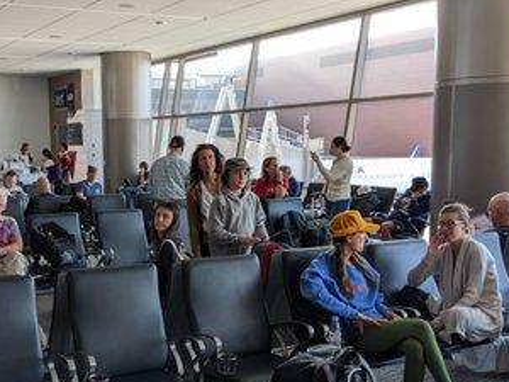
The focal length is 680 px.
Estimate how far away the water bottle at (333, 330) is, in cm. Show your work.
Opposite edges: (333, 315), (334, 344)
Real size ≈ 14.1 cm
Apparent size = sqrt((334 - 333)^2 + (344 - 315)^2) = 29 px
Distance = focal length * real size / apparent size = 680 * 14.1 / 29 = 330.6 cm
